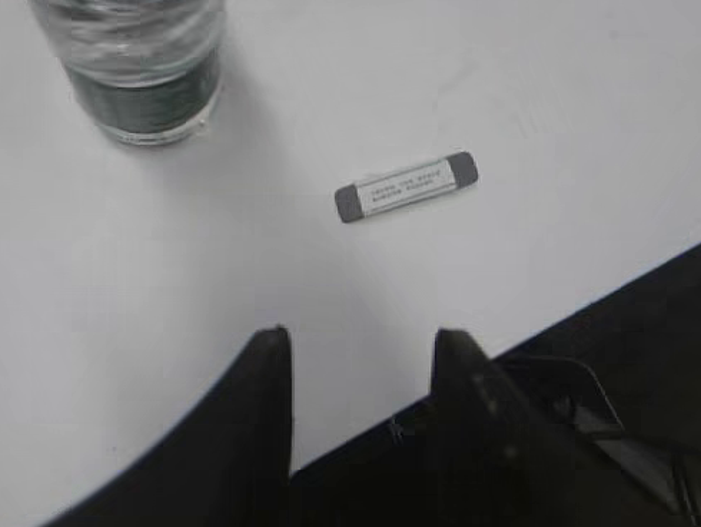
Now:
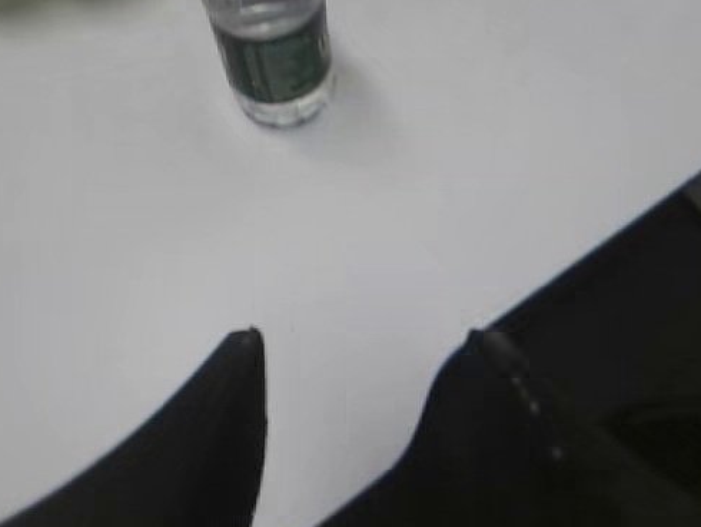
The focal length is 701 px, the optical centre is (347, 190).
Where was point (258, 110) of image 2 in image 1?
[108, 129]
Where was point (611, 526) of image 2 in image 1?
on the gripper
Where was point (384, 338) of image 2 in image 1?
hidden
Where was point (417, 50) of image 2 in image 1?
[330, 78]
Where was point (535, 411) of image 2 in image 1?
on the gripper
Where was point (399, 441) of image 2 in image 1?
out of view
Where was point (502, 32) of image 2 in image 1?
[436, 78]
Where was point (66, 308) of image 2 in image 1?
out of view
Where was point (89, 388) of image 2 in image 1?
out of view
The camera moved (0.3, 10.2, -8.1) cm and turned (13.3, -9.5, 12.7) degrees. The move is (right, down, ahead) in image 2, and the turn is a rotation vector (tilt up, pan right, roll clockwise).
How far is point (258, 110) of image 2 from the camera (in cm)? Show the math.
Match in image 1: (108, 129)
Lens distortion: small
Corrected for the turn = (108, 129) rotated by (-13.3, 9.5, -12.7) degrees = (240, 331)
Parallax in y = 331 - 110 = 221 px
Pixels from centre = 331 - 190 = 141 px
Depth = (focal length * move down - pixels from centre * move ahead) / parallax = (701 * 10.2 - 141 * (-8.1)) / 221 = (7150.2 - (-1142.1)) / 221 = 8292.3 / 221 = 37.5 cm
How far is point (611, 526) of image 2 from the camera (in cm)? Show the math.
Match in image 1: it moves with the camera, so can't triangulate
Estimated depth: about 6.6 cm
